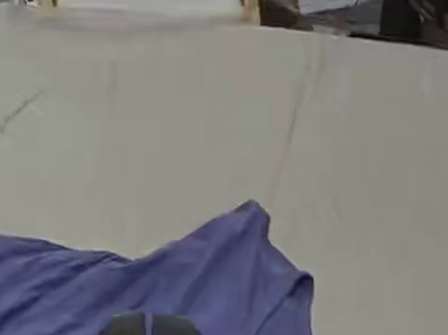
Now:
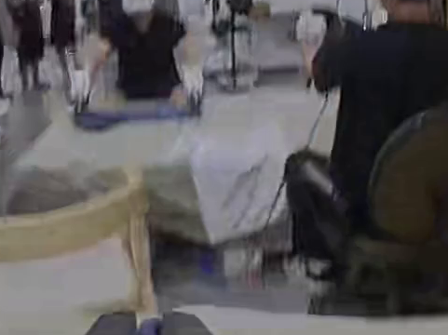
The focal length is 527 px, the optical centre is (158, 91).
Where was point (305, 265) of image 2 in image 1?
hidden
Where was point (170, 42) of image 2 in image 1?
out of view
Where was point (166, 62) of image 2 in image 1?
out of view
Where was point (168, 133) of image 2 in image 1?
out of view
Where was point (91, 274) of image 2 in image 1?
out of view
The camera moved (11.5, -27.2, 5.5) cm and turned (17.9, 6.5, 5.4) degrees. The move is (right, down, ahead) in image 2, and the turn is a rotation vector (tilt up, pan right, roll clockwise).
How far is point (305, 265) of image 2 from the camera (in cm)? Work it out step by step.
Same point in image 1: hidden, so can't triangulate
Depth ≈ 190.8 cm
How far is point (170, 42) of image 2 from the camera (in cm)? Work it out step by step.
Same point in image 1: out of view, so can't triangulate
Depth ≈ 322.5 cm
